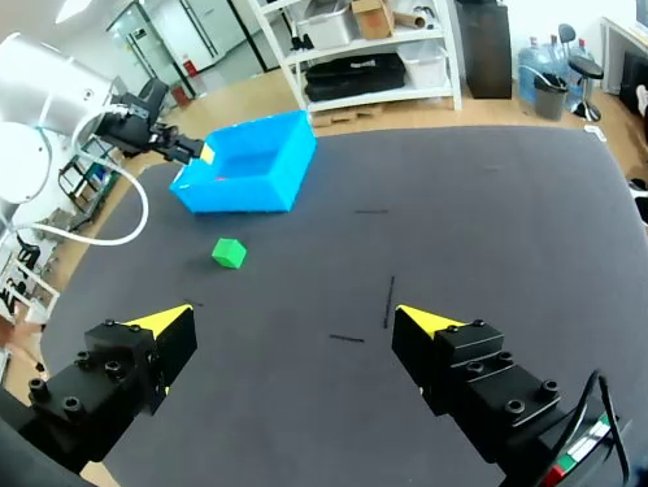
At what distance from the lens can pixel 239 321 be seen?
0.316 meters

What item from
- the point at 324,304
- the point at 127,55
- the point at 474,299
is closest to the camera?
the point at 474,299

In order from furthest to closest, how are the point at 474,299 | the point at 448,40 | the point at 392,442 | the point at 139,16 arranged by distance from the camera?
the point at 139,16, the point at 448,40, the point at 474,299, the point at 392,442

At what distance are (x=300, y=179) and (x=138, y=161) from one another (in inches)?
142.10

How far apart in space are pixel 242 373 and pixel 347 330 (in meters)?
0.126

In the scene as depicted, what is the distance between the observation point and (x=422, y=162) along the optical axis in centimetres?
36.7

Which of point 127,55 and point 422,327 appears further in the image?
point 127,55

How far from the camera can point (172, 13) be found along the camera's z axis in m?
2.387

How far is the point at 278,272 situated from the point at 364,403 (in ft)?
0.623

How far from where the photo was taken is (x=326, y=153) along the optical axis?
1.478 feet

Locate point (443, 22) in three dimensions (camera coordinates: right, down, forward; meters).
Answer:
(0.714, -1.208, 1.064)

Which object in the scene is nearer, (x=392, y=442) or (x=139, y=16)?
(x=392, y=442)

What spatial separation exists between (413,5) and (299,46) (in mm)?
872

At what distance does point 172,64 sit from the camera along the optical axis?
3067mm

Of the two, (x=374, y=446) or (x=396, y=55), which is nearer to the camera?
(x=374, y=446)

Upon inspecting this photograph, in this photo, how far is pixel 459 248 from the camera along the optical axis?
10.92 inches

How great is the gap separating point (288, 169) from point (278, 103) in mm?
2309

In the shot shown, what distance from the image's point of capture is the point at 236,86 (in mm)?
3226

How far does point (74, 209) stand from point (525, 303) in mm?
4511

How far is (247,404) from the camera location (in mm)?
250

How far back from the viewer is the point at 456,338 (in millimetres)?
74

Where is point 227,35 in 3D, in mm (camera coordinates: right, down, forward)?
(-1269, -2803, 2775)

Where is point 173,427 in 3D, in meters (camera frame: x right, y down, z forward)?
(-0.176, 0.236, 0.245)
